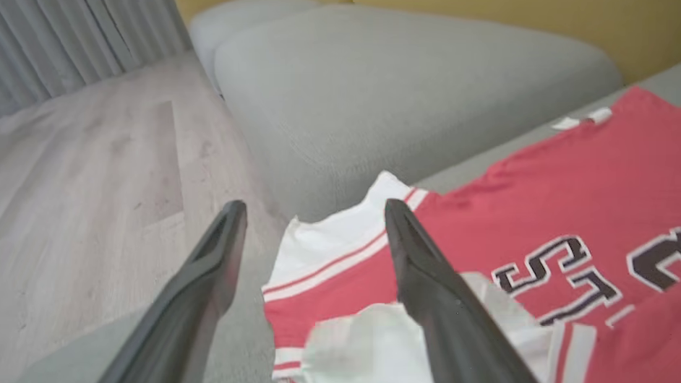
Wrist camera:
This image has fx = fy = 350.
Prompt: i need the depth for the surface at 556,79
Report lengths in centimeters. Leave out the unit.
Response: 54.2

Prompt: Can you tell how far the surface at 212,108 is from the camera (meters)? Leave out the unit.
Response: 1.712

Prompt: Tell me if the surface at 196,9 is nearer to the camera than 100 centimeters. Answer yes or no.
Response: no

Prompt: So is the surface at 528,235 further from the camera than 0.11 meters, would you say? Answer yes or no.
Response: yes

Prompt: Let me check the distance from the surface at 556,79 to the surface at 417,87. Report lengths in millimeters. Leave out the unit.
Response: 207

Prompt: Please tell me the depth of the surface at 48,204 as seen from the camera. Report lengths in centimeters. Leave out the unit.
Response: 124.9

